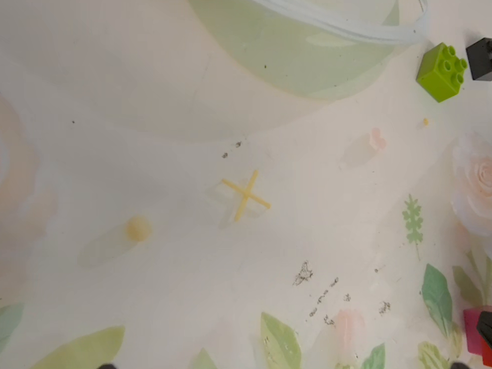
Operator: Find the distance between the lime-green brick at (x=440, y=76) and the camera. Roughly is fine.
Robot: 280 mm
Operator: Set the gripper width for the lime-green brick at (x=440, y=76): how wide is it? Roughly is fine.
Robot: 41 mm
